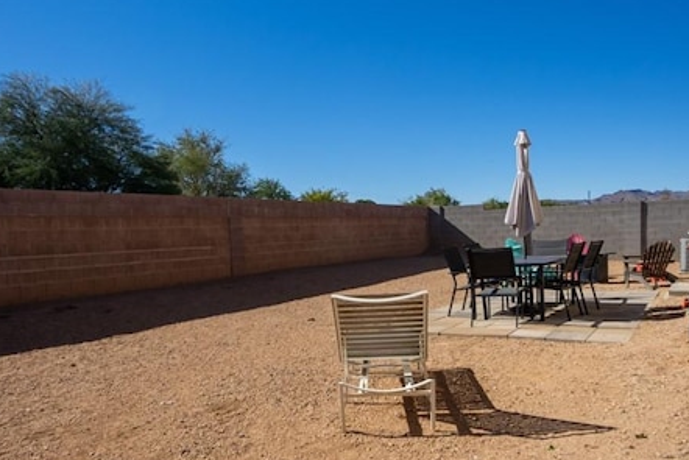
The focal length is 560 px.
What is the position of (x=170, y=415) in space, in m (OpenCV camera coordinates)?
(-1.28, 1.36, 4.08)

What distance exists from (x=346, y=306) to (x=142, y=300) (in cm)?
630

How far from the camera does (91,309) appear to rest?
26.9ft

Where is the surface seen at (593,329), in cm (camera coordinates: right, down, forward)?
(278, 112, 667)

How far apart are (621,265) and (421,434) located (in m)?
13.5

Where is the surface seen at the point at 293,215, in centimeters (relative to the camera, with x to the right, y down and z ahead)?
(-134, -37, 1455)

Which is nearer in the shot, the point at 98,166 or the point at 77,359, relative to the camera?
the point at 77,359

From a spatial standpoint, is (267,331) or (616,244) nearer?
(267,331)

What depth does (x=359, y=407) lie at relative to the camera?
167 inches

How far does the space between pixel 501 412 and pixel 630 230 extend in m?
16.4

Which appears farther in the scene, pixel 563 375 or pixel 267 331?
pixel 267 331

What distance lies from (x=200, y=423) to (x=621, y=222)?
1759 cm

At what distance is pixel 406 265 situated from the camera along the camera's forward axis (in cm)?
1652

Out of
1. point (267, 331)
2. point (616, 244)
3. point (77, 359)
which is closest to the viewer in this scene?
point (77, 359)

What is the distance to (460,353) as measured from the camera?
578 cm

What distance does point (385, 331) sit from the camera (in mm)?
4041

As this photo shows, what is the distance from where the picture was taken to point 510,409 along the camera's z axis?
4157mm

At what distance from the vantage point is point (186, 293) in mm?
10128

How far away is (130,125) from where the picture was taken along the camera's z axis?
68.8 ft

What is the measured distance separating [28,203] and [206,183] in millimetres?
25511

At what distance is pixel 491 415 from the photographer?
405cm

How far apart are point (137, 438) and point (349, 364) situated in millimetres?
1543

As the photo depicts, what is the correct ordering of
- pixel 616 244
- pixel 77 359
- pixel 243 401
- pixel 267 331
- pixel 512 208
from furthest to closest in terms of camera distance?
pixel 616 244 → pixel 512 208 → pixel 267 331 → pixel 77 359 → pixel 243 401
